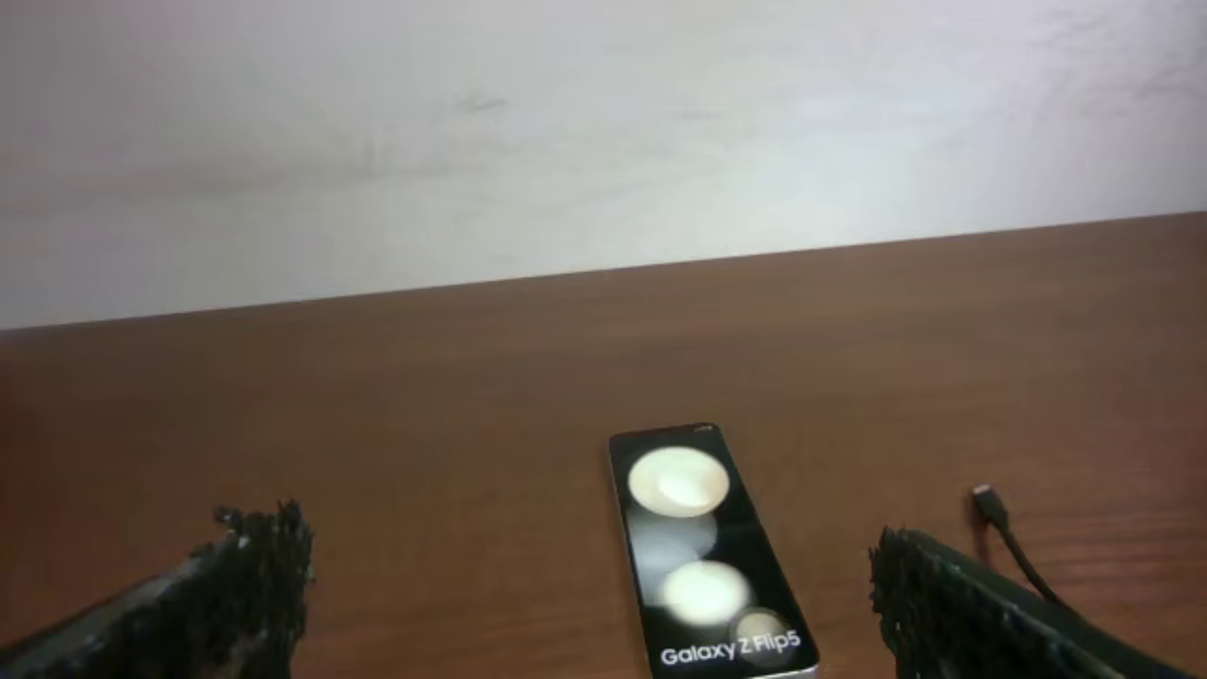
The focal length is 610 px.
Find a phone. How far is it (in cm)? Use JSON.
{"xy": [723, 621], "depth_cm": 27.2}
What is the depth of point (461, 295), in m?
0.606
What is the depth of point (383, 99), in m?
0.545
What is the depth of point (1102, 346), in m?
0.452
